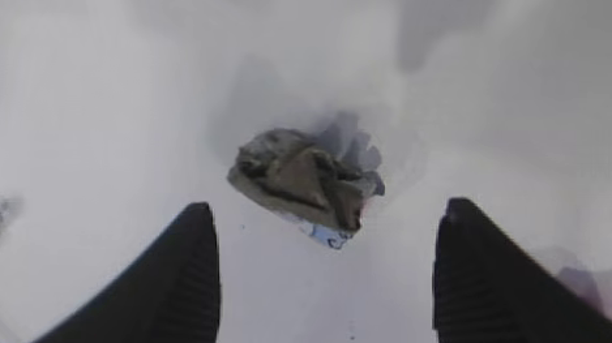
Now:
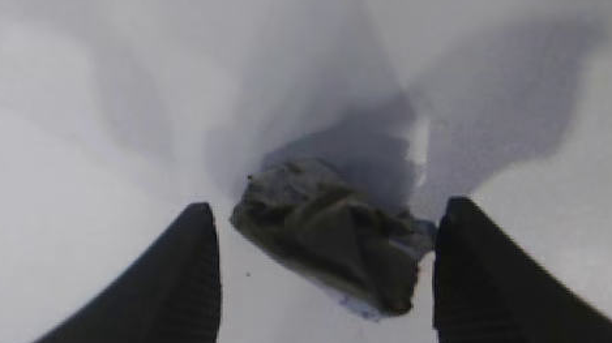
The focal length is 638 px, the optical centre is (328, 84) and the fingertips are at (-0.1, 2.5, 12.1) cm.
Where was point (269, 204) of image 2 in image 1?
[255, 162]
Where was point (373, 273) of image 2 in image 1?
[332, 202]
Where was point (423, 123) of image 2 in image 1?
[369, 100]
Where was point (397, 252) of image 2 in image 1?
[348, 187]
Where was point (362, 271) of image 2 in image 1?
[323, 200]
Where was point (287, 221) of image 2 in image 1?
[269, 171]
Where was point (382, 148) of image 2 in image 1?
[340, 121]
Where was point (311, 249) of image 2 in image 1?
[287, 190]
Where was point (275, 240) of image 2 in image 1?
[261, 187]
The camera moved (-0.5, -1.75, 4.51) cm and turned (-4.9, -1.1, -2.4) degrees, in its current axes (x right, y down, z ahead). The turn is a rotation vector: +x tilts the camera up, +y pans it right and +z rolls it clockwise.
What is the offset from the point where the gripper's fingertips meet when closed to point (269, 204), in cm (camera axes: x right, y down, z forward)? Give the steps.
In image 1: (255, 162)
Lens distortion: small
Without the rotation = (255, 162) rotated by (4.9, 1.1, 2.4) degrees = (266, 104)
Shift in y = 104 − 204 = -100 px
Pixels from centre = 104 − 84 = 20 px
Depth = (focal length × move down − pixels from centre × move ahead) / shift = (638 × (-1.75) − 20 × 4.51) / (-100) = (-1116.5 − 90.2) / (-100) = -1206.7 / (-100) = 12.1 cm
Right of the camera = (x − centre x) × depth / focal length = (269 − 328) × 12.1 / 638 = -1.1 cm
Down from the camera = (y − centre y) × depth / focal length = (204 − 84) × 12.1 / 638 = 2.3 cm
From the fingertips = (right, down, depth) − fingertips = (-1.1, 2.3, 12.1) − (-0.1, 2.5, 12.1) = (-1.0, -0.2, 0.0) cm
Between the fingers? yes
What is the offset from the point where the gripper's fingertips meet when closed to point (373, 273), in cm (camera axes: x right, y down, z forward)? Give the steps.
In image 1: (332, 202)
Lens distortion: small
Without the rotation = (332, 202) rotated by (4.9, 1.1, 2.4) degrees = (340, 147)
Shift in y = 147 − 273 = -126 px
Pixels from centre = 147 − 84 = 63 px
Depth = (focal length × move down − pixels from centre × move ahead) / shift = (638 × (-1.75) − 63 × 4.51) / (-126) = (-1116.5 − 284.13) / (-126) = -1400.63 / (-126) = 11.1 cm
Right of the camera = (x − centre x) × depth / focal length = (373 − 328) × 11.1 / 638 = 0.8 cm
Down from the camera = (y − centre y) × depth / focal length = (273 − 84) × 11.1 / 638 = 3.3 cm
From the fingertips = (right, down, depth) − fingertips = (0.8, 3.3, 11.1) − (-0.1, 2.5, 12.1) = (0.9, 0.8, -1.0) cm
Between the fingers? yes
